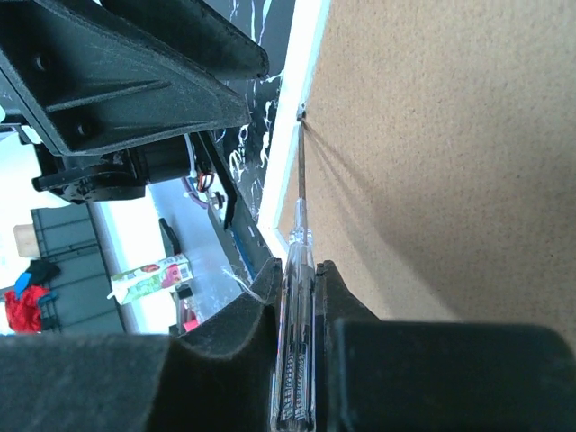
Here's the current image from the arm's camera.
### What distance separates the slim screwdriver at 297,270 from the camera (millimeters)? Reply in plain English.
From the lens, the slim screwdriver at 297,270 is about 136 millimeters away.

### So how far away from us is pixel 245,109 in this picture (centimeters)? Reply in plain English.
Pixel 245,109 has a depth from the camera of 17.3 centimeters.

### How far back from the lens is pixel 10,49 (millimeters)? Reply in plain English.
Pixel 10,49 sits 148 millimeters from the camera.

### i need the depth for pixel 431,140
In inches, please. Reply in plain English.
The camera sees pixel 431,140 at a depth of 4.9 inches.

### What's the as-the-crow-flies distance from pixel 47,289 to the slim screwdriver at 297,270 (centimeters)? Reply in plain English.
distance from pixel 47,289 to the slim screwdriver at 297,270 is roughly 265.4 centimeters

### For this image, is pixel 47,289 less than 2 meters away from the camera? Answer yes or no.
no

